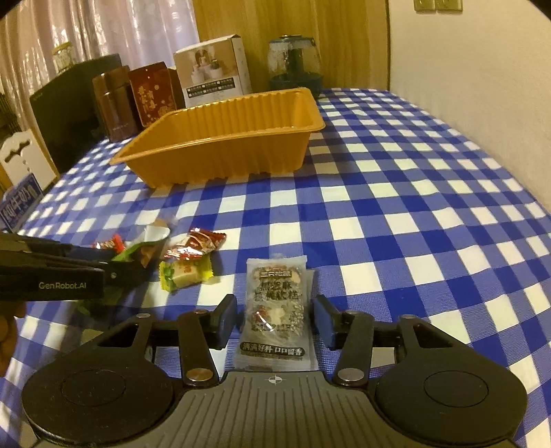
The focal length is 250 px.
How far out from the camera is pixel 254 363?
0.122 meters

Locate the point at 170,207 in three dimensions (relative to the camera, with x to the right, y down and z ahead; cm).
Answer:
(-12.6, -3.6, 29.2)

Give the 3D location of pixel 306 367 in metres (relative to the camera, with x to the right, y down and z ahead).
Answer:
(0.016, 0.065, 0.118)

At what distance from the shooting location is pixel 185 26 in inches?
39.67

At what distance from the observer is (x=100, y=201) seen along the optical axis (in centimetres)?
33.4

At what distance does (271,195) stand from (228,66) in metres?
0.366

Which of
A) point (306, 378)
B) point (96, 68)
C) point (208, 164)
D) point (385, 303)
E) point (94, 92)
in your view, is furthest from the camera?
point (96, 68)

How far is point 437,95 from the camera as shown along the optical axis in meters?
0.408

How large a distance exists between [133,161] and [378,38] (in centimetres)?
68.4

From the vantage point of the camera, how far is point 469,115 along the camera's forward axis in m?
0.332

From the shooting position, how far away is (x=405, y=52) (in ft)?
1.528

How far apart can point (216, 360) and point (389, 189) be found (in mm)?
240

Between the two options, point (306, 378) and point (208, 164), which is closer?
point (306, 378)

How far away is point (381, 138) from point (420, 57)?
308 millimetres

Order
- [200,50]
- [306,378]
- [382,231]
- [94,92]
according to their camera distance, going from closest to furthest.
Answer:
[306,378]
[382,231]
[200,50]
[94,92]

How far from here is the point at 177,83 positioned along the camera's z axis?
0.510 metres

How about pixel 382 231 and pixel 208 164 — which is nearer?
pixel 382 231

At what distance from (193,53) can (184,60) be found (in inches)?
1.01

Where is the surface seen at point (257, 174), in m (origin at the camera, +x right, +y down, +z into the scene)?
(-0.023, -0.079, 0.314)

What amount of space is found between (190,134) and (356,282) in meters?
0.408

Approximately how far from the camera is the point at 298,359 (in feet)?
0.394

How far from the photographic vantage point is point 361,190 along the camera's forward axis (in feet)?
0.875

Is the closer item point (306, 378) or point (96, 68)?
point (306, 378)
